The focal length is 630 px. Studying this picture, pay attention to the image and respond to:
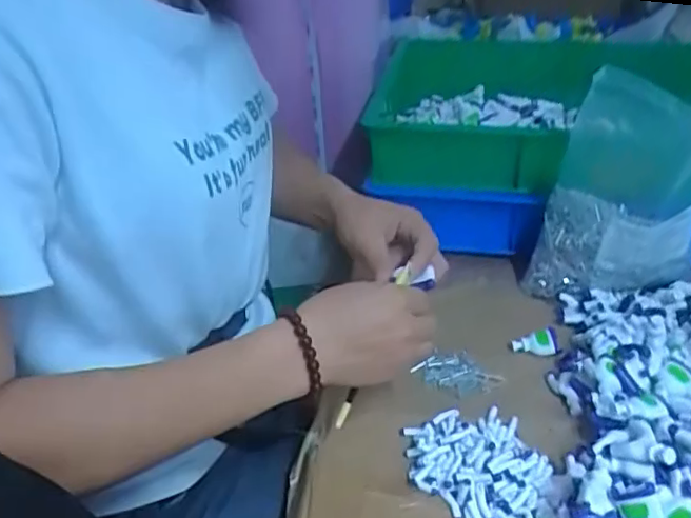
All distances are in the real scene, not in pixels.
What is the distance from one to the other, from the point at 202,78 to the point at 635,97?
1.275ft

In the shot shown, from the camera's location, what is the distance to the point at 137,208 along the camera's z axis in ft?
1.181

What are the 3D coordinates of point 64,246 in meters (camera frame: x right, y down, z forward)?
(-0.161, -0.007, 0.368)

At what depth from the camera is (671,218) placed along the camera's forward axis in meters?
0.553

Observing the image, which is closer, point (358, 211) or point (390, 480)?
point (390, 480)

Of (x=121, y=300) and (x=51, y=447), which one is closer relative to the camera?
(x=51, y=447)

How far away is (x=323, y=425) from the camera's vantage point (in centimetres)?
48.7

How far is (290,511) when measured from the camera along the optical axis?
459 mm

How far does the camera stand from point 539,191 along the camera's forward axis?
658 mm

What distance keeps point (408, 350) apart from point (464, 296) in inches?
8.92

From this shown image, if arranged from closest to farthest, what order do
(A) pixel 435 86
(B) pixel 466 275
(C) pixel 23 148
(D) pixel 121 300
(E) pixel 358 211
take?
(C) pixel 23 148
(D) pixel 121 300
(E) pixel 358 211
(B) pixel 466 275
(A) pixel 435 86

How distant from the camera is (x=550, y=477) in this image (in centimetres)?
42.9

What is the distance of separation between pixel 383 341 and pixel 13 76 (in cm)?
25.5

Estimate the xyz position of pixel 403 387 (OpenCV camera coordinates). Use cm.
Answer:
(5.0, 11.0, 53.4)

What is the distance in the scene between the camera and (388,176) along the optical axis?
73.9cm

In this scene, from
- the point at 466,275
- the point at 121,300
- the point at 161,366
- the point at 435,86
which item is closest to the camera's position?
the point at 161,366

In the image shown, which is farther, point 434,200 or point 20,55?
point 434,200

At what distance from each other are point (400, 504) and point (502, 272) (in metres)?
0.335

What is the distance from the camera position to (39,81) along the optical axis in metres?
0.319

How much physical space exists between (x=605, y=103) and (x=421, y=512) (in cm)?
41.1

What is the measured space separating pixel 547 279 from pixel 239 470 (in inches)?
13.51

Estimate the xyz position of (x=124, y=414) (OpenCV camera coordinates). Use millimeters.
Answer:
(-118, 83, 343)

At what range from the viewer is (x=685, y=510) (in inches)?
13.97
